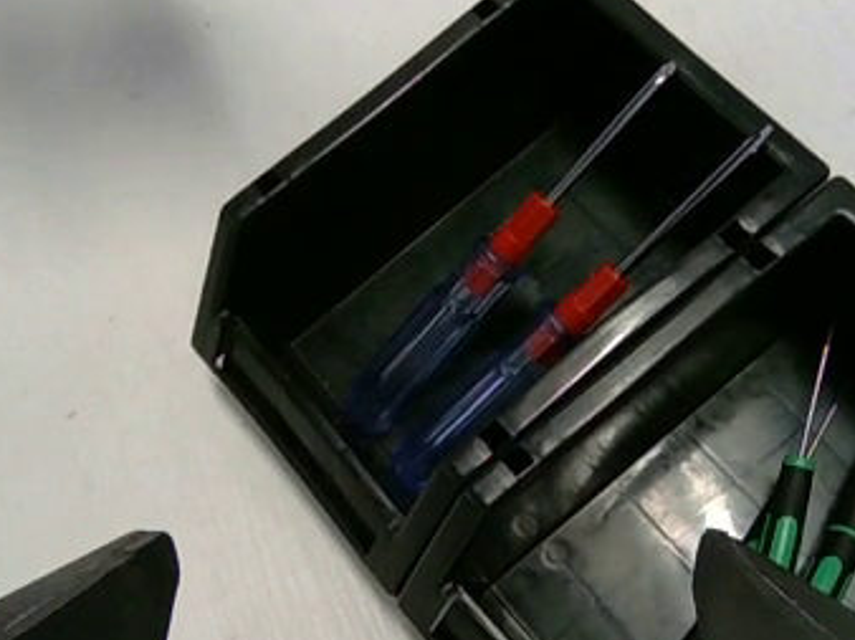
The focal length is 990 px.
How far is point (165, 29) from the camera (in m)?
0.433
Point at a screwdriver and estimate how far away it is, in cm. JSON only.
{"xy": [600, 294], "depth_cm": 30.8}
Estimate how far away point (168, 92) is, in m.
0.423
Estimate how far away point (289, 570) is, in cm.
35.7
